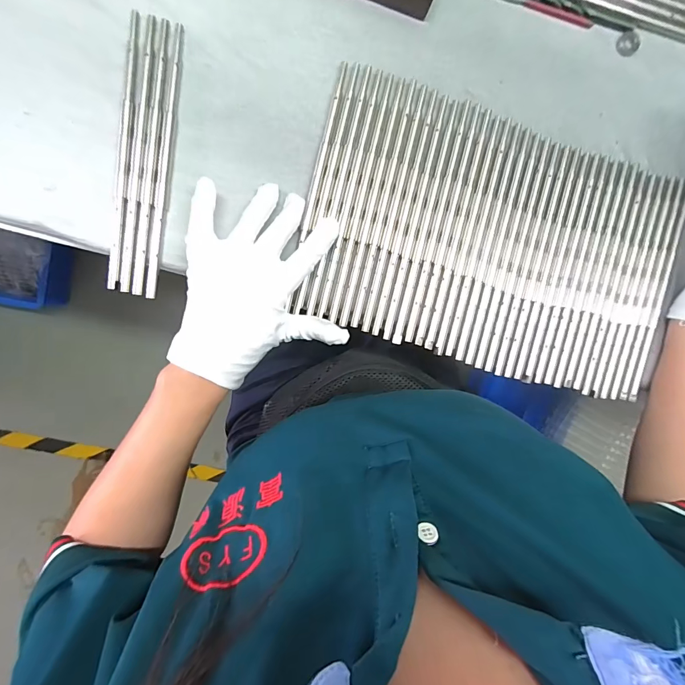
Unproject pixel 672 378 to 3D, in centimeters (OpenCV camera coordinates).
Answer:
(29.5, 3.2, 33.2)

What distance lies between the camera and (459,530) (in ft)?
0.613

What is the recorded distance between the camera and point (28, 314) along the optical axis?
40.26 inches

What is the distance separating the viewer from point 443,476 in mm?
207

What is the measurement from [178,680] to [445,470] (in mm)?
155

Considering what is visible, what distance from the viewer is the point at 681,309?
0.334 meters

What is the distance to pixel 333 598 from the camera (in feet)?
0.544

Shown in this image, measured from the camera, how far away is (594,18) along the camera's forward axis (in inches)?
12.93

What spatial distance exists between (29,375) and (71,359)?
10.6cm

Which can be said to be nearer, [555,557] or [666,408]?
[555,557]

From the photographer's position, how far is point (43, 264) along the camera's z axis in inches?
34.11

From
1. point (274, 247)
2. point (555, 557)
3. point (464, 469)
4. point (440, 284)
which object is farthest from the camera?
point (440, 284)

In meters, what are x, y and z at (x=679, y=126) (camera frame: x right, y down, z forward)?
(0.309, -0.198, 0.342)

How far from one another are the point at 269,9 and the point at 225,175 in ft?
0.450

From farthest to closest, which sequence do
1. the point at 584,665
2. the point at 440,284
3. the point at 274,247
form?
the point at 440,284
the point at 274,247
the point at 584,665

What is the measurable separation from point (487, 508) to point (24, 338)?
1280mm

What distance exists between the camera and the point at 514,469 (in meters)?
0.208

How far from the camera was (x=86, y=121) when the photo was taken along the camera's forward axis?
29.4cm

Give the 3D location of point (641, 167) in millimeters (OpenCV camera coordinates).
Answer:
(276, -161, 343)

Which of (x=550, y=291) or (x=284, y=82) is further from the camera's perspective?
(x=550, y=291)

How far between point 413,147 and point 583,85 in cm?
16.5

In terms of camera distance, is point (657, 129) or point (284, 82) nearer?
point (284, 82)

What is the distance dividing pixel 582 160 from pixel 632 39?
0.380 ft
